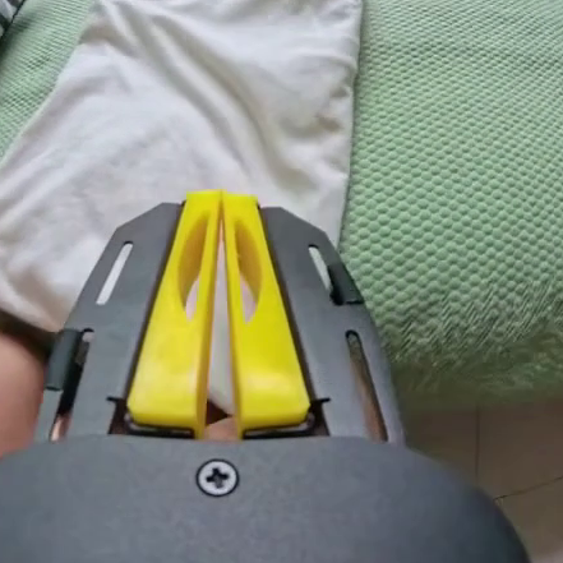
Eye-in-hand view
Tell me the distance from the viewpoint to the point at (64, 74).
~29.1 centimetres
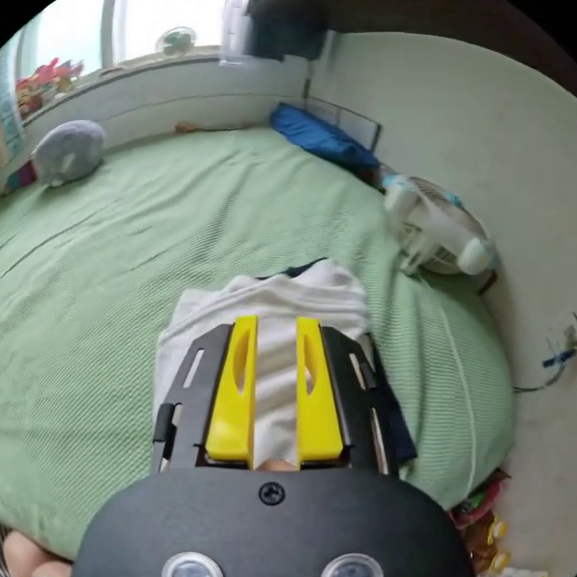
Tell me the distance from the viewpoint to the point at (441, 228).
~36.2 centimetres
